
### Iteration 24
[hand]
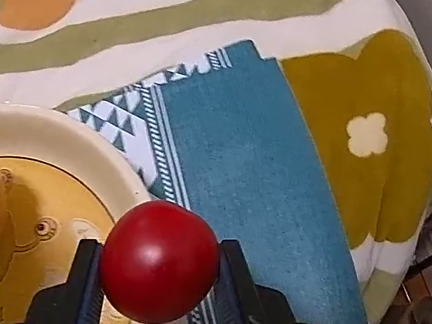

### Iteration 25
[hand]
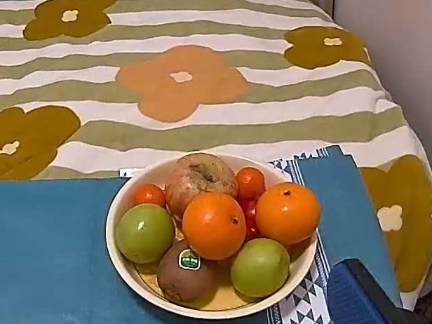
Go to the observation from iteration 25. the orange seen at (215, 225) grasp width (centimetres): 5.4
